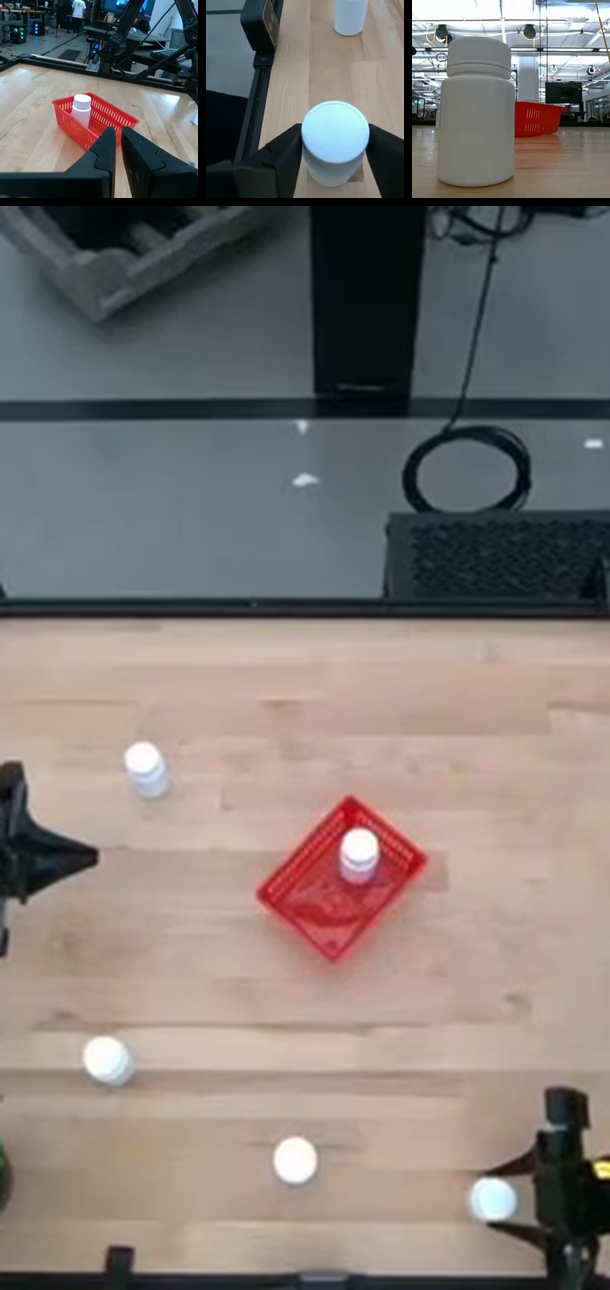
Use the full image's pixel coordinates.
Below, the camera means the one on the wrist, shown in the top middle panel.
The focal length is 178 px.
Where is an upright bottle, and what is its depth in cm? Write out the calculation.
Position in the image: (334, 137)
Edge pixels: (303, 143), (368, 143)
Span in the image = 368 - 303 = 65 px
Real span ≈ 3.3 cm
Distance = focal length · real span / span in the image = 178 · 3.3 / 65 = 9.0 cm
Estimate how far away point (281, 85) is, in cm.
19.6
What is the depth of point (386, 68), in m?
0.202
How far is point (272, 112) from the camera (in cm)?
17.9
